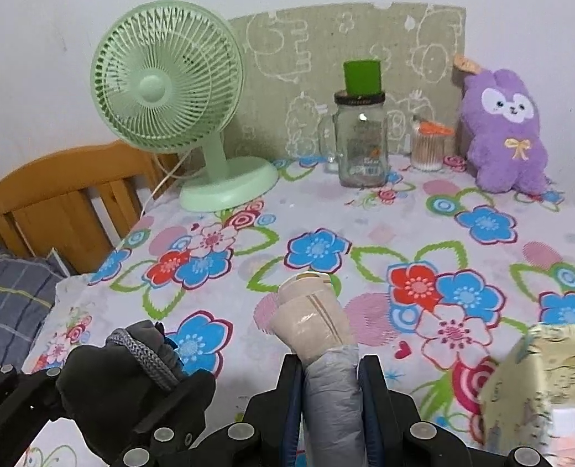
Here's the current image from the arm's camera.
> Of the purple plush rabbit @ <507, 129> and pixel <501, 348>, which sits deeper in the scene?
The purple plush rabbit @ <507, 129>.
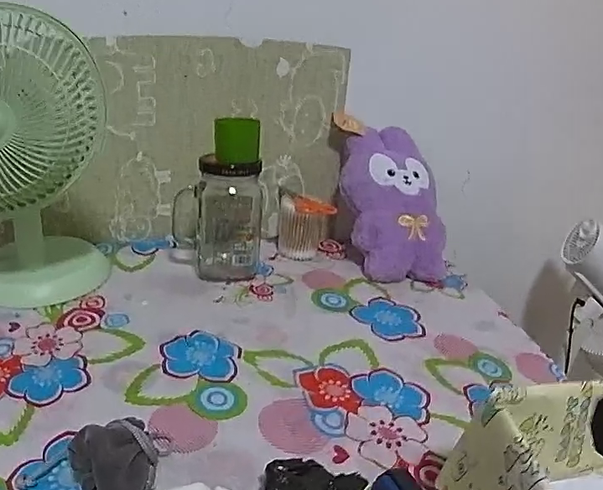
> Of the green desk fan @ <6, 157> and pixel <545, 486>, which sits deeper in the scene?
The green desk fan @ <6, 157>.
